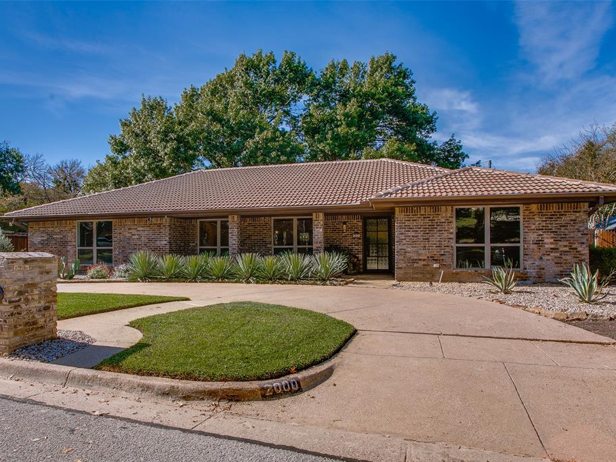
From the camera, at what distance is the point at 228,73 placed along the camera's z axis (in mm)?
33479

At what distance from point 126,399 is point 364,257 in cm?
1355

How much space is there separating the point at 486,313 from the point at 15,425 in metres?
7.55

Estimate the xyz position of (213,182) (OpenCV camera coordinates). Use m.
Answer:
(-4.74, -2.42, 21.37)

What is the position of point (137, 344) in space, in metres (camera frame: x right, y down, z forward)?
(-2.35, 1.57, 5.89)

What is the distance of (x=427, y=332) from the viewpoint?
6.87m

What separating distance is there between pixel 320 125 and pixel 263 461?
1113 inches

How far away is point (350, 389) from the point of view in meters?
4.62

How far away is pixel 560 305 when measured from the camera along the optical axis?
9166 mm

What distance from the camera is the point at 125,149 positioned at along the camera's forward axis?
104 feet

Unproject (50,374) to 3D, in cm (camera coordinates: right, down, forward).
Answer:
(-300, 168, 494)

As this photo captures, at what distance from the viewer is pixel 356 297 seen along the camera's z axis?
10619mm

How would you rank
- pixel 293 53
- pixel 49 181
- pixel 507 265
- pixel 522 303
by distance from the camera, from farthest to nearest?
pixel 49 181 > pixel 293 53 > pixel 507 265 > pixel 522 303

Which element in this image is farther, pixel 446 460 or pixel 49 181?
pixel 49 181

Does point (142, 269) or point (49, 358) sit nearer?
point (49, 358)

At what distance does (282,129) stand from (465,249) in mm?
20538

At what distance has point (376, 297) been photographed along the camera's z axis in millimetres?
10600

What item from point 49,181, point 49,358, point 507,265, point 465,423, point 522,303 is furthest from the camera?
point 49,181

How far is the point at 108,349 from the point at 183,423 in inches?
95.3

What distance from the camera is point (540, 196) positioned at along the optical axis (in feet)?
42.0

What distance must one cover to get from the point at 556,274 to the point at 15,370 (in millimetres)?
13773

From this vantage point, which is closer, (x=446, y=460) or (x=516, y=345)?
(x=446, y=460)

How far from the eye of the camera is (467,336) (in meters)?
6.63
